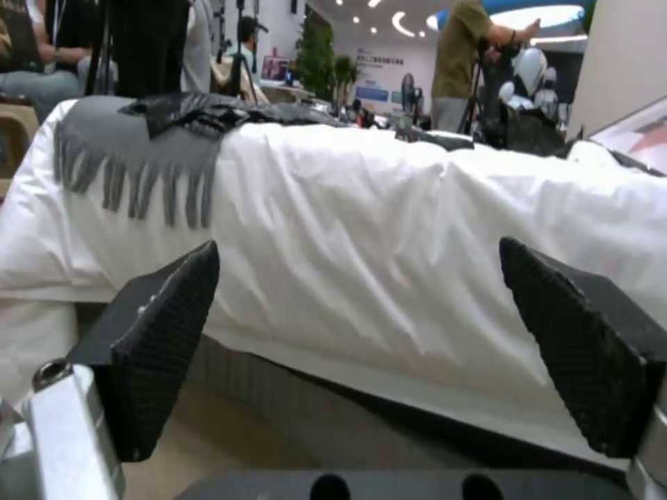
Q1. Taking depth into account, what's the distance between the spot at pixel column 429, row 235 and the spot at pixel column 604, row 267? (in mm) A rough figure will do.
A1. 199

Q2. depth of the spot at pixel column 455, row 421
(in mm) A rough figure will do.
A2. 495

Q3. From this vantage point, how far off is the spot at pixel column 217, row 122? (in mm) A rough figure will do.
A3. 584

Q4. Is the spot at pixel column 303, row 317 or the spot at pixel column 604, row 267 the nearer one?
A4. spot at pixel column 604, row 267

